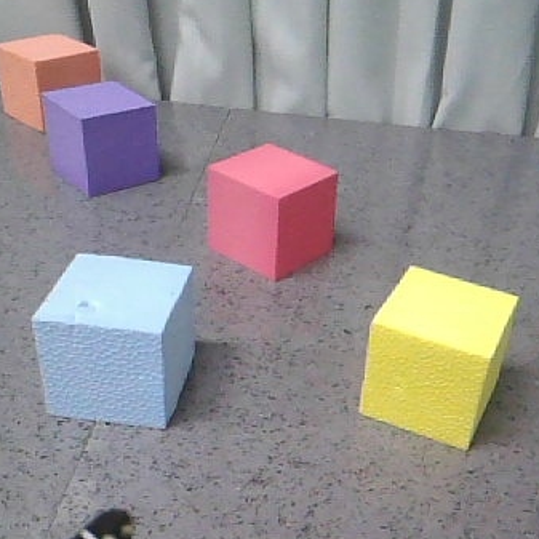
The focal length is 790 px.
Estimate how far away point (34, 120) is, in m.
0.67
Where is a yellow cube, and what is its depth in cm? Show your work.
Pixel: (443, 330)
Edges: (410, 429), (457, 279)
Size in pixels = sqrt((457 - 410)^2 + (429 - 279)^2) = 157 px
True size ≈ 8.2 cm
Distance = focal length * true size / size in pixels = 790 * 8.2 / 157 = 41.3 cm
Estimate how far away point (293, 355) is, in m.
0.45
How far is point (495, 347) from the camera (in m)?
0.37
